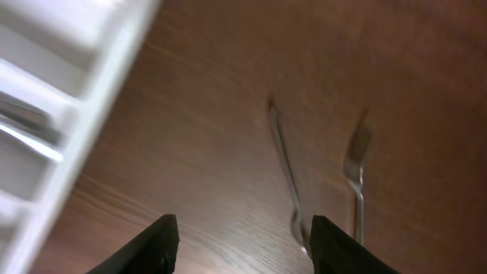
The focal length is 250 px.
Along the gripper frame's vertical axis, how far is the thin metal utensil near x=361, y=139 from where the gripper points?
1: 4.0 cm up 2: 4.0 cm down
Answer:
2
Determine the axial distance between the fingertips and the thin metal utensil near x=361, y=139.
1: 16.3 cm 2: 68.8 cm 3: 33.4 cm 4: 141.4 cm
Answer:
1
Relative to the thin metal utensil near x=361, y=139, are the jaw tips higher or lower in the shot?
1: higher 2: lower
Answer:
2
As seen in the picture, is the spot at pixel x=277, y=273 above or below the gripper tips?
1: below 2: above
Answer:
1
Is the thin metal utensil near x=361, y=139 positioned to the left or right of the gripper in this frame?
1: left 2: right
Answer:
2
